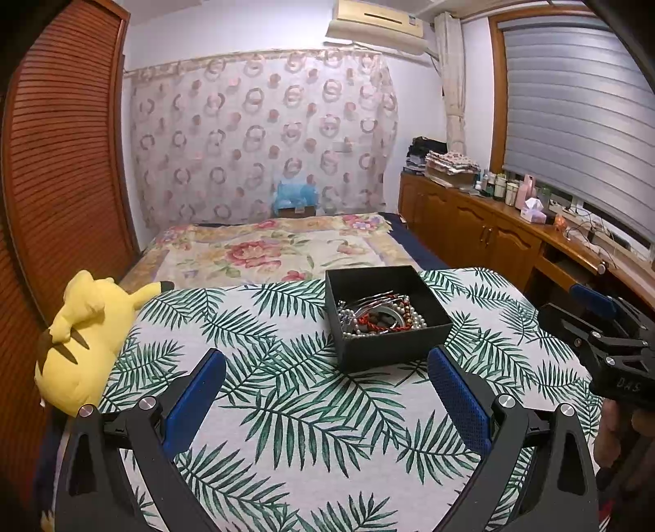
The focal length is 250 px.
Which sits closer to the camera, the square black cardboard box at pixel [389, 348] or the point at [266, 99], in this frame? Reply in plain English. The closer one is the square black cardboard box at pixel [389, 348].
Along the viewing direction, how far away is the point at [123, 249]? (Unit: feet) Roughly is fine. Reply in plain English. That's 3 feet.
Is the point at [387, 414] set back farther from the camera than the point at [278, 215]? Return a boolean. false
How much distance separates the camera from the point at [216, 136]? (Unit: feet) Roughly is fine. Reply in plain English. I'd estimate 5 feet.
